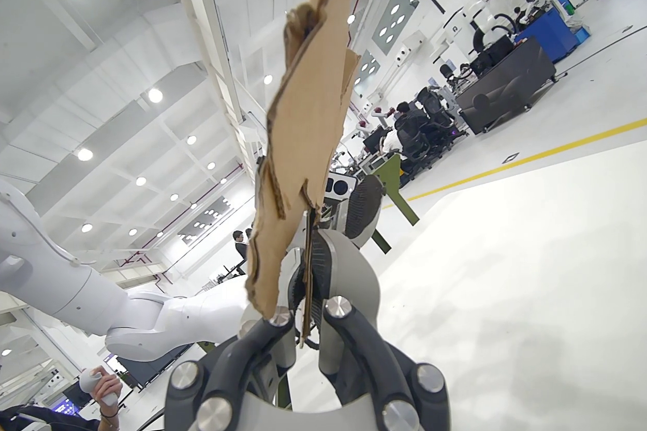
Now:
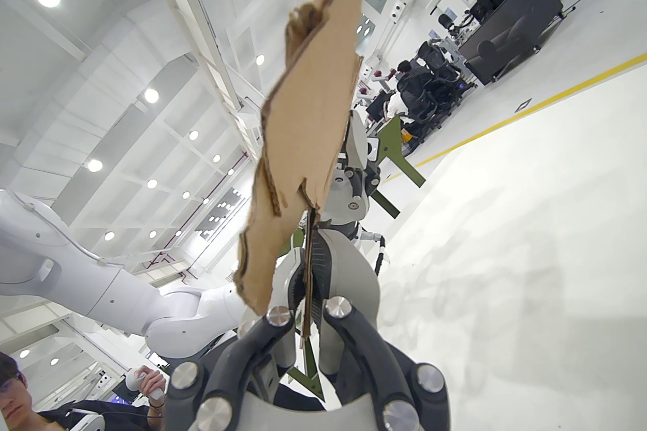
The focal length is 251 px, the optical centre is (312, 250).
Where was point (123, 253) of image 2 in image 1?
[98, 247]
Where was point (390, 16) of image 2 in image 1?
[394, 59]
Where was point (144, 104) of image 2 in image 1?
[146, 103]
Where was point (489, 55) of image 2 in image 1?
[483, 108]
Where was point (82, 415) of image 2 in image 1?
[29, 421]
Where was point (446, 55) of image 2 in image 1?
[443, 102]
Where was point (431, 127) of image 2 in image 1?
[422, 166]
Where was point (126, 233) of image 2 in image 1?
[104, 227]
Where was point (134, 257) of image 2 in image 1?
[109, 253]
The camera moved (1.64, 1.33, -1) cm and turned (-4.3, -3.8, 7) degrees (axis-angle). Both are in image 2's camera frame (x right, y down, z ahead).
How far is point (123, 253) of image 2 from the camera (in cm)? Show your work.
Same point in image 1: (98, 247)
Lens distortion: small
Without the rotation = (98, 247) rotated by (4.3, 3.8, -7) degrees = (125, 253)
Disparity in x = 125 - 123 = 2 px, too small to triangulate
Depth ≈ 585.4 cm
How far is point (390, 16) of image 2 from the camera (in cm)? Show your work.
Same point in image 1: (394, 59)
Lens distortion: too large to triangulate
Depth ≈ 490.1 cm
